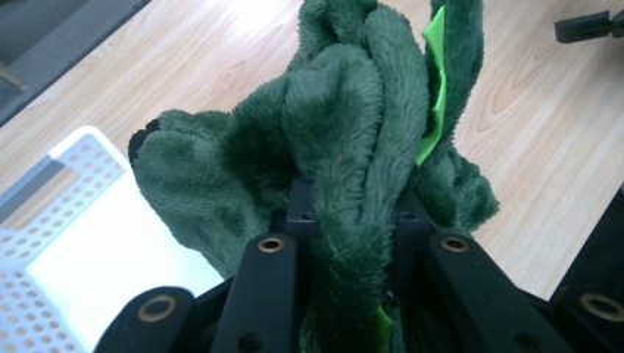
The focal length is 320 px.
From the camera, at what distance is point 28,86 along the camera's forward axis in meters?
0.959

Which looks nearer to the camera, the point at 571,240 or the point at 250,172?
the point at 250,172

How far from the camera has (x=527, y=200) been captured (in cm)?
31.2

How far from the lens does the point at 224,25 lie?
1.386 ft

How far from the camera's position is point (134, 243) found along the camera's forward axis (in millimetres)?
336

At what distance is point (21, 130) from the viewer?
403 mm

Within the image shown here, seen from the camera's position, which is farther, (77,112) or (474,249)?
(77,112)

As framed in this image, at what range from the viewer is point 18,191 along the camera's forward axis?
28.8cm

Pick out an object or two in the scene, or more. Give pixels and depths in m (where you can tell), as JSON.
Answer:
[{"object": "white perforated basket", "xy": [44, 191], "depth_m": 0.303}, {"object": "dark green plush toy", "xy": [346, 125]}]

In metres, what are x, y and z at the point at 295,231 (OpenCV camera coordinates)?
(-0.004, 0.013, 0.078)

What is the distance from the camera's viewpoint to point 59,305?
322 mm

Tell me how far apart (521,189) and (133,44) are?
1.648ft

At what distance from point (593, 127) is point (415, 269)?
0.373 metres

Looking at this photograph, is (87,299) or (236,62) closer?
(87,299)

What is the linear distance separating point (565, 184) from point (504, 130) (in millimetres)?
78

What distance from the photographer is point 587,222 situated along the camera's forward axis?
300mm

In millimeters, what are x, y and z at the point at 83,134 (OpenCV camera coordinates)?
(-216, -40, 299)
